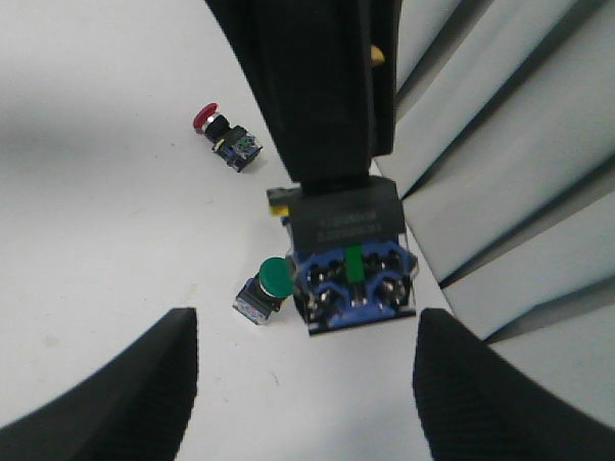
the surface at [429, 255] depth value = 64.4 centimeters
the surface at [580, 398] distance from lens = 48.5 centimeters
the surface at [314, 321] z distance from camera = 14.0 centimeters
estimated depth of the surface at [57, 83] = 53.7 centimeters
the surface at [100, 123] camera distance = 53.7 centimeters
